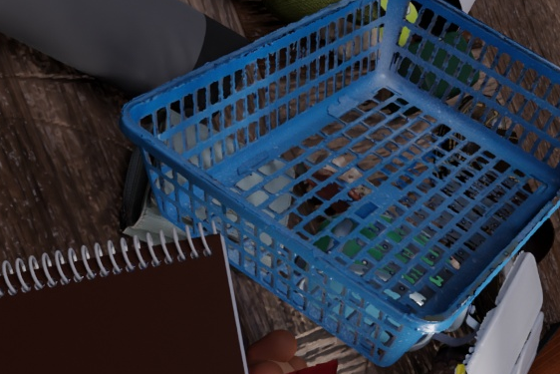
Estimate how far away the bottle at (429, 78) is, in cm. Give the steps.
Edge pixels: (394, 69), (479, 70)
Physical size across the line of sight ≈ 8.5 cm
Size in pixels = √((479 − 394)² + (70 − 69)²) = 85 px
Focal length ≈ 910 px
Distance = focal length × physical size ÷ size in pixels = 910 × 8.5 ÷ 85 = 91.0 cm
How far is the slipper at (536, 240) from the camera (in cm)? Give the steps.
Edge pixels: (467, 97), (480, 314)
Physical size across the line of sight ≈ 22.3 cm
Size in pixels = √((480 − 467)² + (314 − 97)²) = 217 px
Distance = focal length × physical size ÷ size in pixels = 910 × 22.3 ÷ 217 = 93.5 cm
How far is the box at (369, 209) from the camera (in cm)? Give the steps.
Edge pixels: (293, 221), (468, 222)
Physical size across the line of sight ≈ 15.8 cm
Size in pixels = √((468 − 293)² + (222 − 221)²) = 175 px
Distance = focal length × physical size ÷ size in pixels = 910 × 15.8 ÷ 175 = 82.2 cm
